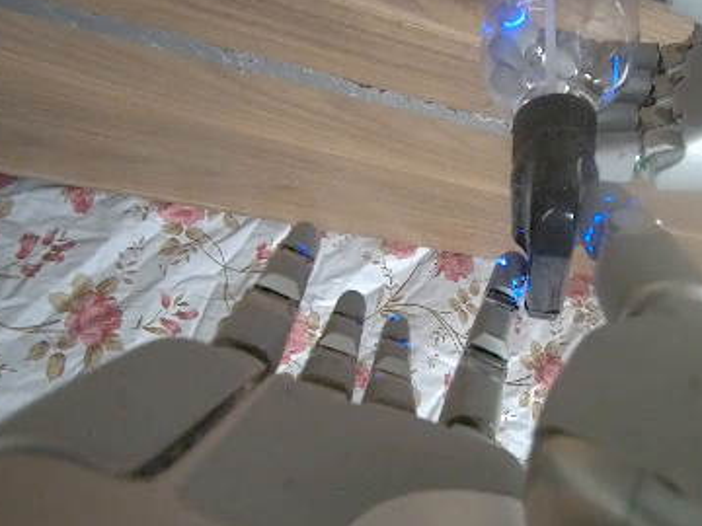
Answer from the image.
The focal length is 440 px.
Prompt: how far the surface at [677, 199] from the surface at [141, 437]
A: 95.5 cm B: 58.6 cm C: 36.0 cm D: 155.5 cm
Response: B: 58.6 cm

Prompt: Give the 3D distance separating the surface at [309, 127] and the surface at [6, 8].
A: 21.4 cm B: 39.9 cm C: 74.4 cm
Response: A: 21.4 cm

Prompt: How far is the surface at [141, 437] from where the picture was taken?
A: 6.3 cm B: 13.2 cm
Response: A: 6.3 cm

